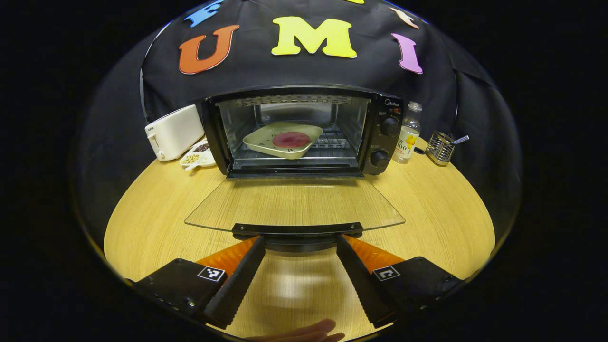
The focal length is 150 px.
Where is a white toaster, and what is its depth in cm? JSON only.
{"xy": [176, 131], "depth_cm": 33.8}
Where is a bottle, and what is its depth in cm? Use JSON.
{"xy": [410, 126], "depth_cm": 27.4}
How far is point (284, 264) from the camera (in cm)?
16.3
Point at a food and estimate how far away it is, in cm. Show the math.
Pixel: (290, 139)
Endpoints: (272, 139), (309, 139)
Apparent span = 309 - 272 = 37 px
Actual span ≈ 7.8 cm
Depth = focal length × actual span / apparent span = 150 × 7.8 / 37 = 31.6 cm
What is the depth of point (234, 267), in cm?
7.9
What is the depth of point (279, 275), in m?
0.149
